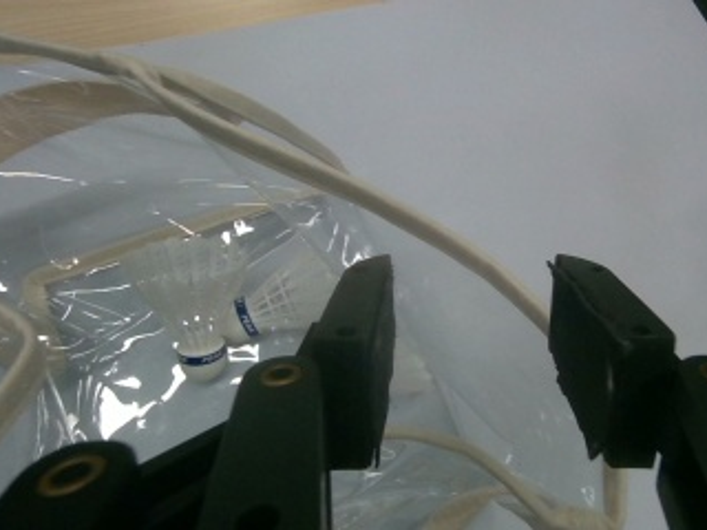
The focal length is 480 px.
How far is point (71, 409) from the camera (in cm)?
26.8
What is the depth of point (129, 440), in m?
0.274
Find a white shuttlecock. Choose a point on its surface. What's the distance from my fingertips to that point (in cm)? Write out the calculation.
Where the fingertips would meet: at (467, 297), depth ≈ 11.4 cm
White shuttlecock: at (184, 270), depth ≈ 28.0 cm
Forward = object depth - fingertip depth = 28.0 - 11.4 = 16.6 cm
Right of the fingertips ≈ -15.2 cm
Down from the fingertips ≈ -0.5 cm
Total distance = √(forward² + right² + down²) = √(16.6² + (-15.2)² + (-0.5)²) = 22.5 cm
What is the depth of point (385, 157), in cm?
38.0
